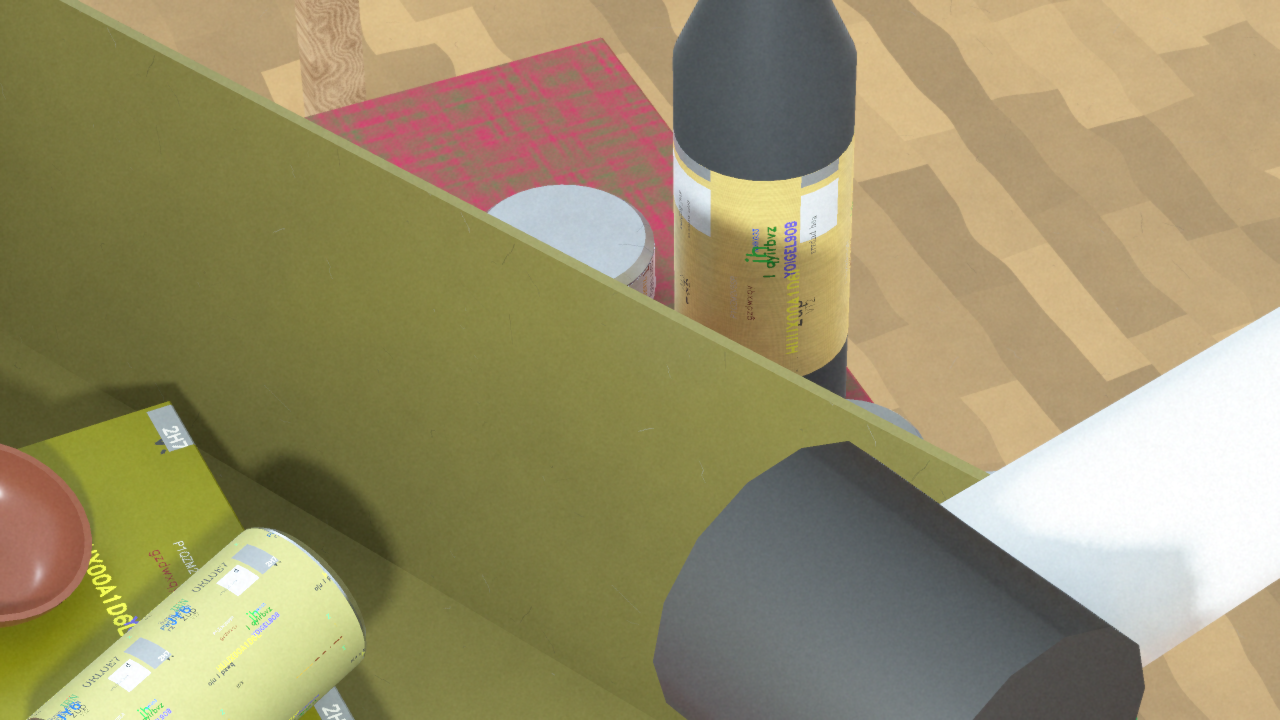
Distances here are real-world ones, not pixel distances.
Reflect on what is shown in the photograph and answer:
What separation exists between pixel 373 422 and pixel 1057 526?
698 mm

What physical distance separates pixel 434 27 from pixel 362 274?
1.62m

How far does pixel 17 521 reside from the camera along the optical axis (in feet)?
4.66

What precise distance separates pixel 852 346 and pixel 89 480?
129.0 centimetres

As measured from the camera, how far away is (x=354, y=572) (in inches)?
58.95

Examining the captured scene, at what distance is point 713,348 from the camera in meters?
1.28

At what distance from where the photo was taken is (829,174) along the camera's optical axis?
57.81 inches

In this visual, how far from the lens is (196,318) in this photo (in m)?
1.50

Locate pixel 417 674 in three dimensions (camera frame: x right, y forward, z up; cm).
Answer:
(-9.1, 145.2, -12.9)

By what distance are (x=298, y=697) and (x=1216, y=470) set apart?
0.56m

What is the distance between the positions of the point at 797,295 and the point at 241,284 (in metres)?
0.23

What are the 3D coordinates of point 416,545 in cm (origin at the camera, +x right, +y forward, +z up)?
(-9.3, 148.1, -7.7)

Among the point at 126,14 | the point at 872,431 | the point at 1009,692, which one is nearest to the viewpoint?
the point at 1009,692

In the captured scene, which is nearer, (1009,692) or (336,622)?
(1009,692)

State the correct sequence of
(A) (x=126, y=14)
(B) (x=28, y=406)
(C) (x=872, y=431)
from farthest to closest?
(A) (x=126, y=14), (B) (x=28, y=406), (C) (x=872, y=431)

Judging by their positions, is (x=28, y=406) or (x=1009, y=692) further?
(x=28, y=406)

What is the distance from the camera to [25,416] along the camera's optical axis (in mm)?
1575

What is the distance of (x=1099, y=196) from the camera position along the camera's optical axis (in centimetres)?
281.4

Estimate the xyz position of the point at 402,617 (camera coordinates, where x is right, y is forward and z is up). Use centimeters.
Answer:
(-9.9, 147.7, -10.7)

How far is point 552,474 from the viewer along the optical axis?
1387mm

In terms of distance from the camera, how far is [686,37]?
1.45 meters

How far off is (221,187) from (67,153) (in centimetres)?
9.9
